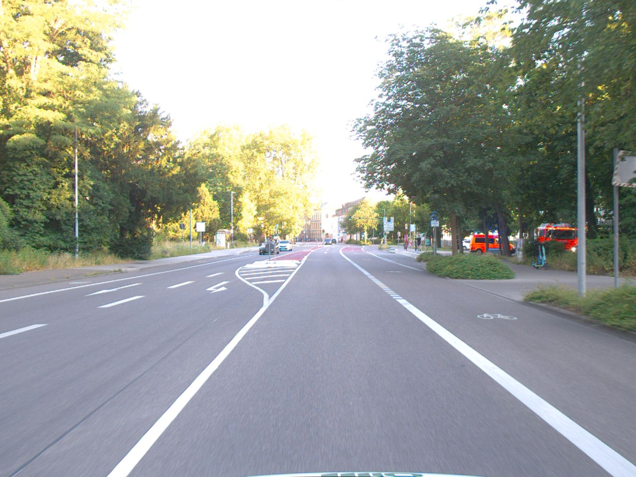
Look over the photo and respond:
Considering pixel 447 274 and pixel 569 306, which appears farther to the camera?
pixel 447 274

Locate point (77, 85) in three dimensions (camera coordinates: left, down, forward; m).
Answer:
(12.61, -7.67, 34.09)

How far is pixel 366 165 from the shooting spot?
100 ft

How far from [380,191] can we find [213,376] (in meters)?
26.8

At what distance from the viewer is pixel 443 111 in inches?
1106

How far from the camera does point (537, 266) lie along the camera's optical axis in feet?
102

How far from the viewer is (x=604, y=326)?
11.5 m

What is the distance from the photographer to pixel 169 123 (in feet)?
149

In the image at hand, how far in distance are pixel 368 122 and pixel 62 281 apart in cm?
1543

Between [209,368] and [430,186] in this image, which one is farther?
[430,186]

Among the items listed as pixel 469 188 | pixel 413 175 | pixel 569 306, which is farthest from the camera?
pixel 413 175

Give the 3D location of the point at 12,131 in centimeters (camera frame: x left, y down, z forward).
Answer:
(1589, -532, 3392)

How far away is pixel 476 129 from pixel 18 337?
968 inches

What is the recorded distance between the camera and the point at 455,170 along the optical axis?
29.2 meters

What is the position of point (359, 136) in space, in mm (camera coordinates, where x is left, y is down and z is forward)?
(-2060, -4761, 31491)

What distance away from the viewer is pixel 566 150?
112ft

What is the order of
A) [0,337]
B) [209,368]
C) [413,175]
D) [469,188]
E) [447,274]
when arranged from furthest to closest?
[413,175], [469,188], [447,274], [0,337], [209,368]

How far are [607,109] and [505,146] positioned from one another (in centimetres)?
2005

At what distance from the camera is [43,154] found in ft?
122

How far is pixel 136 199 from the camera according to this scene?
4552 centimetres

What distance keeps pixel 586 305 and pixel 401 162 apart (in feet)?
60.4

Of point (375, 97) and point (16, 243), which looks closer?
point (375, 97)

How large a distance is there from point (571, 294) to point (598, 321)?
284 centimetres
